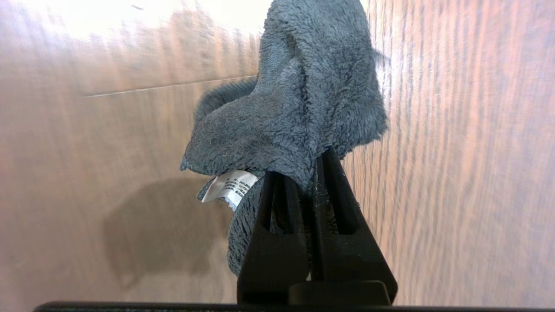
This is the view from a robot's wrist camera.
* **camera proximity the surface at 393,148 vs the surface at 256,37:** surface at 256,37
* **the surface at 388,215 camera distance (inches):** 10
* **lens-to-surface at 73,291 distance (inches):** 9
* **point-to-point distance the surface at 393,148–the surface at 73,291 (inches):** 12
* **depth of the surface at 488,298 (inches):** 11
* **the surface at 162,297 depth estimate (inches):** 10
